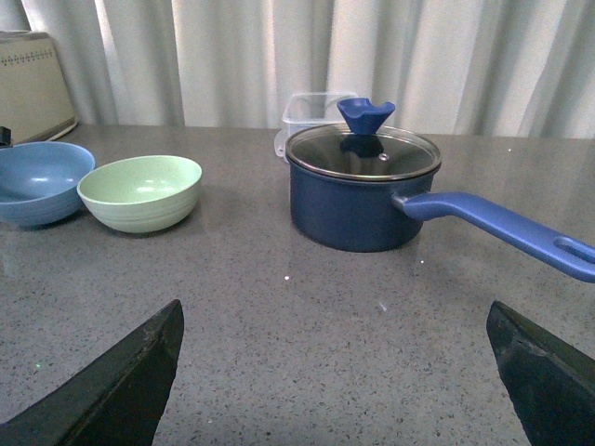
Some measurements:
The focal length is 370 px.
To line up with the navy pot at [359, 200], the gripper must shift right.
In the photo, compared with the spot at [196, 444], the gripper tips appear higher.
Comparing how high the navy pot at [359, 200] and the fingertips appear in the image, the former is higher.
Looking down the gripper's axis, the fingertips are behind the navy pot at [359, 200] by 9.6 inches.
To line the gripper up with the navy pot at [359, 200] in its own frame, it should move 2.0 inches right and 3.3 inches down.
